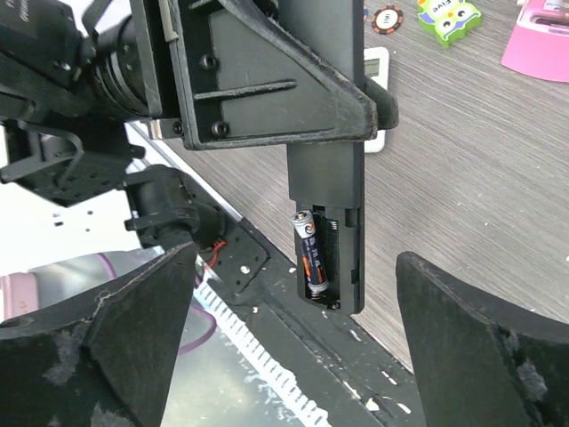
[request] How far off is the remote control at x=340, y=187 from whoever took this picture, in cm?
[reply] 16.7 centimeters
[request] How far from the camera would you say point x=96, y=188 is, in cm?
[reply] 29.6 centimeters
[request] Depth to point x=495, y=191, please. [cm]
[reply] 39.8 centimeters
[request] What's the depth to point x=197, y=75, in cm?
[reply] 17.4 centimeters
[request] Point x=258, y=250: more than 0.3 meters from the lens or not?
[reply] Yes
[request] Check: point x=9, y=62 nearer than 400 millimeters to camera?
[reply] Yes
